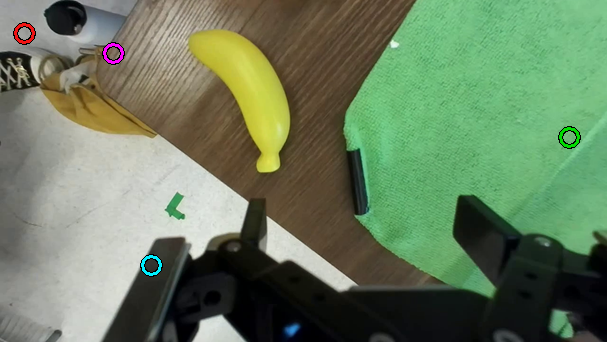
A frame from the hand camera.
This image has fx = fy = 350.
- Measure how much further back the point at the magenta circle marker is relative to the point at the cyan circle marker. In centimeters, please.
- 12.4 centimetres
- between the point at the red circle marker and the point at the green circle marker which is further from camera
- the point at the red circle marker
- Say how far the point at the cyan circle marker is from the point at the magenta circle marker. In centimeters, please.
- 18.0 centimetres
